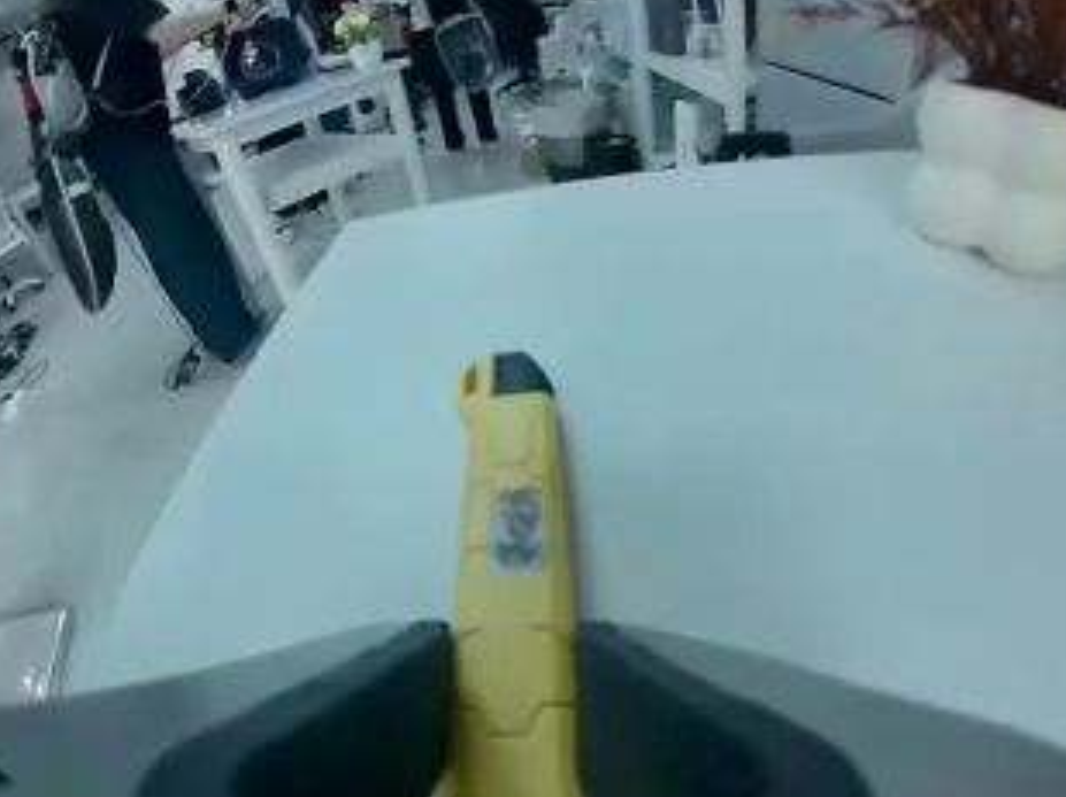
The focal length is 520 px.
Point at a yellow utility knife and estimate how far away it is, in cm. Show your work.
Position in the image: (515, 598)
Edges: (453, 617), (574, 617)
Size in the image = 574 - 453 = 121 px
Real size ≈ 2.7 cm
Distance = focal length * real size / size in the image = 520 * 2.7 / 121 = 11.6 cm
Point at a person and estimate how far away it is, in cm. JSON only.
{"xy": [125, 125], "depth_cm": 120.0}
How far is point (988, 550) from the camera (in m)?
0.11
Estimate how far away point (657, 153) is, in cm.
207.9
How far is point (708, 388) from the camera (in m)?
0.18
